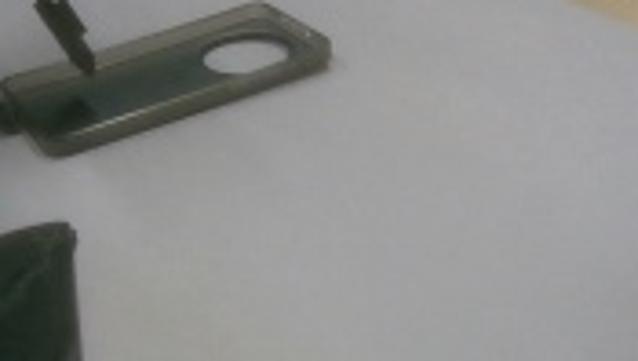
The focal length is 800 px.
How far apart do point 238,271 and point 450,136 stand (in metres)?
0.134

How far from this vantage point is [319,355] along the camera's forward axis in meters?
0.262

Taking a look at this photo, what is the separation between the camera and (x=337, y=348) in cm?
26.4

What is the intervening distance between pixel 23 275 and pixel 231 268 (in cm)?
21.9

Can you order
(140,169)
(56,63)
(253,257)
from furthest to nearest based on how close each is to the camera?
(56,63) → (140,169) → (253,257)

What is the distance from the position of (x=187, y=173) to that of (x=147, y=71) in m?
0.100

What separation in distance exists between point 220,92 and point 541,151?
0.160m

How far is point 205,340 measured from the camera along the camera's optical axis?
266 millimetres

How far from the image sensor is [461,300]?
28.4 cm

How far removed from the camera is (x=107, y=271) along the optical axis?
0.296 metres

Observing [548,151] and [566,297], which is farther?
[548,151]

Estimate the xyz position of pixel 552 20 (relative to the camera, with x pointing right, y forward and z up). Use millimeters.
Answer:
(141, 491, 97)

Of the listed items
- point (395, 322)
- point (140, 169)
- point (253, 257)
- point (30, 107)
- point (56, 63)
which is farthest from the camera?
point (56, 63)

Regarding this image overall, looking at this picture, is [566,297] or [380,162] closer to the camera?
[566,297]

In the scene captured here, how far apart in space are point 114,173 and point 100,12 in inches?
7.23

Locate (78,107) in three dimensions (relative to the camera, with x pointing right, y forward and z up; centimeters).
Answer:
(-12.0, 39.3, 3.6)

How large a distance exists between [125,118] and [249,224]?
0.102m

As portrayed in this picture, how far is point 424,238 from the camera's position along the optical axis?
1.027ft

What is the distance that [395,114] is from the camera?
39.5cm

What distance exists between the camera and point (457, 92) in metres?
0.415

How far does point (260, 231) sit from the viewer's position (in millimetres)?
317

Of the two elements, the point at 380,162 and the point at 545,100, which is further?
the point at 545,100

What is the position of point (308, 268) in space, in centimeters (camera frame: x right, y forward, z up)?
(-0.4, 29.8, -3.3)
